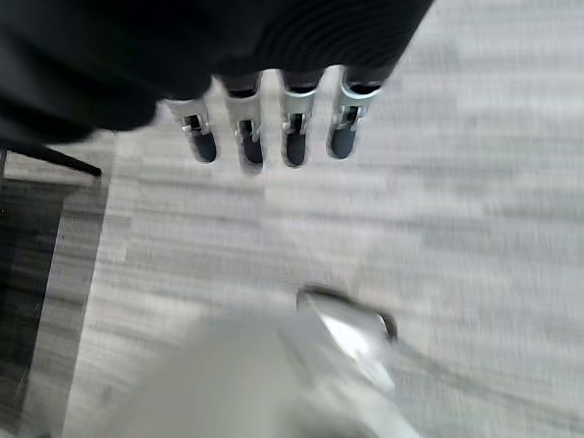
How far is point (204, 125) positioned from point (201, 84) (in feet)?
0.364

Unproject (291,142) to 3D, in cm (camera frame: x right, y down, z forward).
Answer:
(-0.1, -4.3, 17.7)

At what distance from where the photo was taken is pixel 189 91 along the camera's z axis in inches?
2.45

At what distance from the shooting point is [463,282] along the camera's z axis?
554mm

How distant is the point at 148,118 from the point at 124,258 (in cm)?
76.9

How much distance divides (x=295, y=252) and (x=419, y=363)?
0.952ft

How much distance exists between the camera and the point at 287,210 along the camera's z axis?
0.645 m

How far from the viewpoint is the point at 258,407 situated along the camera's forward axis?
0.225 meters

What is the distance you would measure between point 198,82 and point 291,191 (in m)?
0.589

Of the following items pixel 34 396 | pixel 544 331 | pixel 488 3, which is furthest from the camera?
pixel 34 396

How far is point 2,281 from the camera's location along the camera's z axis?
2.648ft

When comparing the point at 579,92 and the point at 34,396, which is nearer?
the point at 579,92

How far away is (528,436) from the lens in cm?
50.0

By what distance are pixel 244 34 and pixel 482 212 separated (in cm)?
60.4

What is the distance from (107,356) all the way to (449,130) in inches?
34.05

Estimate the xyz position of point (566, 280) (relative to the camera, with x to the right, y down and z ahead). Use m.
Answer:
(0.433, 0.098, 0.523)

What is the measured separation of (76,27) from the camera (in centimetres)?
4.1

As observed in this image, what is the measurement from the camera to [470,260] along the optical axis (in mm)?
557

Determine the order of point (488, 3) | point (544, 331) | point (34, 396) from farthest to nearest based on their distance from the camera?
point (34, 396) → point (488, 3) → point (544, 331)

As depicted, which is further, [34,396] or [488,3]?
[34,396]

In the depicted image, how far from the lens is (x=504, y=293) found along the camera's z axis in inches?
21.22

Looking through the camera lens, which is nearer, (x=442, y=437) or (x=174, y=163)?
(x=442, y=437)

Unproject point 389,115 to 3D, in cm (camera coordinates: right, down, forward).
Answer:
(18.4, -19.9, 62.6)
